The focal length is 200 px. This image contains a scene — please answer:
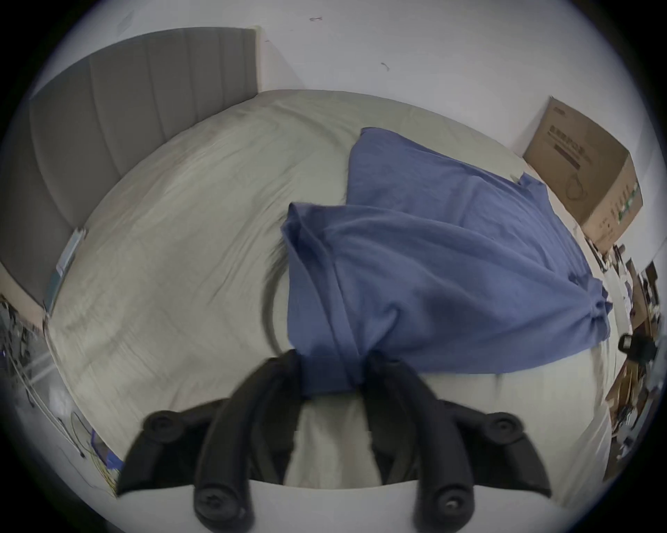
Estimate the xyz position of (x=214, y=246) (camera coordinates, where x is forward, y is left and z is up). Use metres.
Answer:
(0.153, 0.105, 0.019)

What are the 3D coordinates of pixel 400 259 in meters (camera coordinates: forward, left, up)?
(0.173, -0.061, 0.008)

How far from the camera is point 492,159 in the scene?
395 mm

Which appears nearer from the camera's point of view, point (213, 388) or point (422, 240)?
point (213, 388)

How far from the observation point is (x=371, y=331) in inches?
5.65

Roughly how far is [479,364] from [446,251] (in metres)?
0.12

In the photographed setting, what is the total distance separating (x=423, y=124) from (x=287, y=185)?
51.4 centimetres

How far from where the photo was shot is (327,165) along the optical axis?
233mm

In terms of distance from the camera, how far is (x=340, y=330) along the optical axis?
0.14m

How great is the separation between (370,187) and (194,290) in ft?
0.65

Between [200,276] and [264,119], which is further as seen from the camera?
[264,119]

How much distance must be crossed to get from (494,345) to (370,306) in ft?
0.43

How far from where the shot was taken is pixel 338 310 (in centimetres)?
14.6

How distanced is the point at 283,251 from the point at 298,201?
0.202 ft

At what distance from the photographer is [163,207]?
0.589ft

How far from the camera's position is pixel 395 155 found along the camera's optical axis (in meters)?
0.25

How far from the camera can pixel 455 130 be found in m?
0.50

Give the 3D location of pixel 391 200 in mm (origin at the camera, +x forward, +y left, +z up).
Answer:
(209, -65, 76)

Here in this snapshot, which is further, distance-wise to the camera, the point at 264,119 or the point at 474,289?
the point at 264,119

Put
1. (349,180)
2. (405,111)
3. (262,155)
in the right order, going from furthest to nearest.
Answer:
(405,111), (262,155), (349,180)

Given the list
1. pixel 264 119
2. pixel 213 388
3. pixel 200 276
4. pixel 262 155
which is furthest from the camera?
pixel 264 119

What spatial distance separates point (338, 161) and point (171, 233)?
0.728 ft

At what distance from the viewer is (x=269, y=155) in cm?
24.3
